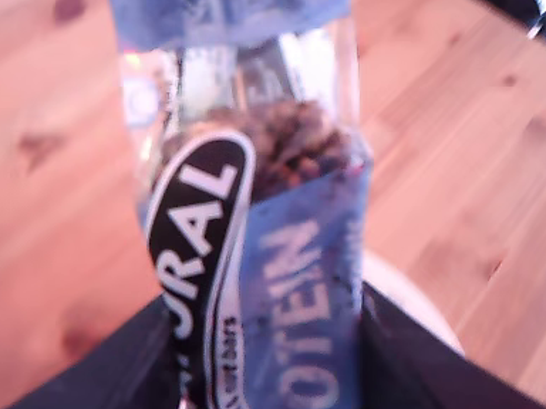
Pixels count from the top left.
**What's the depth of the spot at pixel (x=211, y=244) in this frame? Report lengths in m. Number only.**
0.106

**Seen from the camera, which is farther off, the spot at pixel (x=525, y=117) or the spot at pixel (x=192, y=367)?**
spot at pixel (x=525, y=117)

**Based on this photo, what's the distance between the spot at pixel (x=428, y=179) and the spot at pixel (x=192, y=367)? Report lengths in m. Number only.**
0.405

